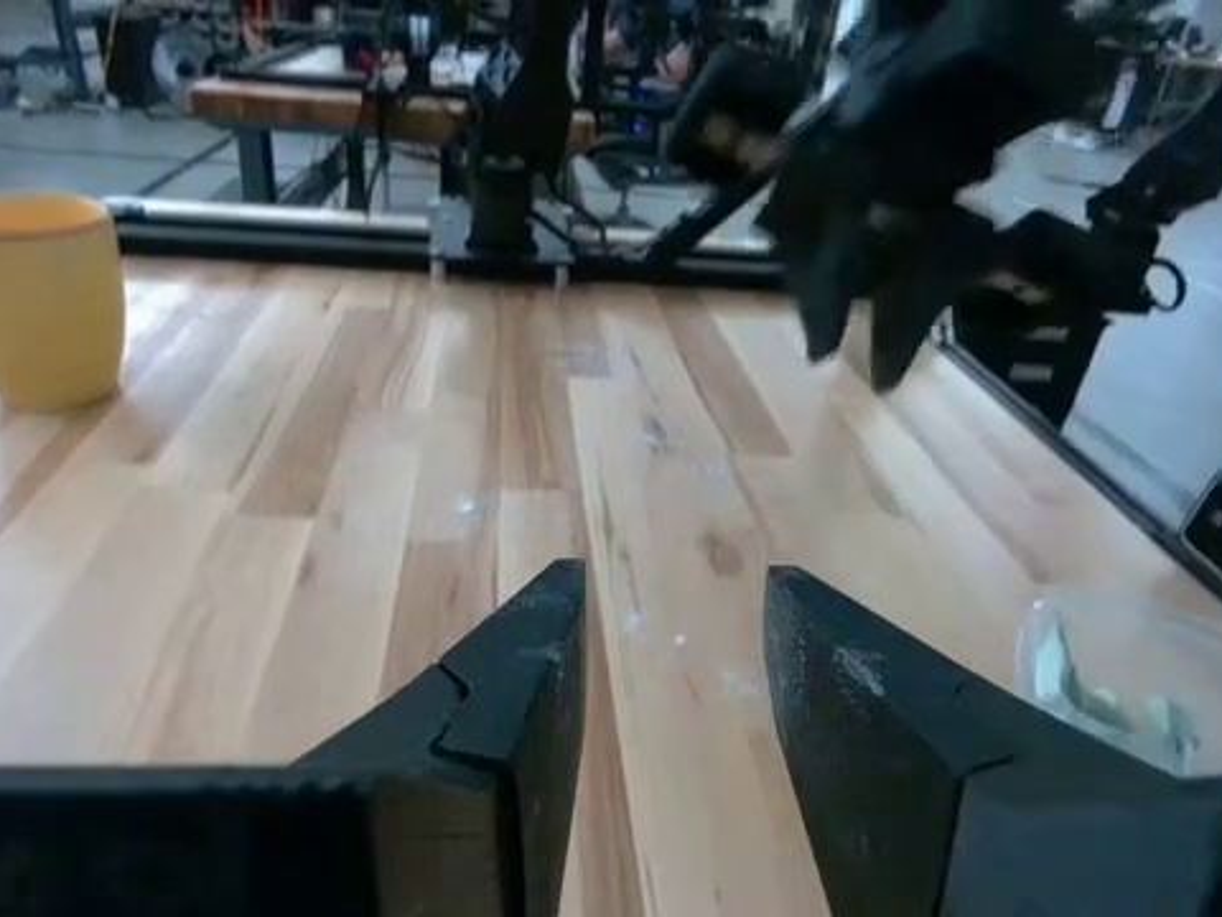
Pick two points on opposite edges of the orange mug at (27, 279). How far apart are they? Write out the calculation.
Real span ≈ 12.3 cm
Edge pixels: (6, 193), (60, 408)
Span in the image = √((60 − 6)² + (408 − 193)²) = 222 px
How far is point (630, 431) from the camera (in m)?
0.504
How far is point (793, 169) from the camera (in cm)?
31.9
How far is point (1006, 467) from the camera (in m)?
0.511
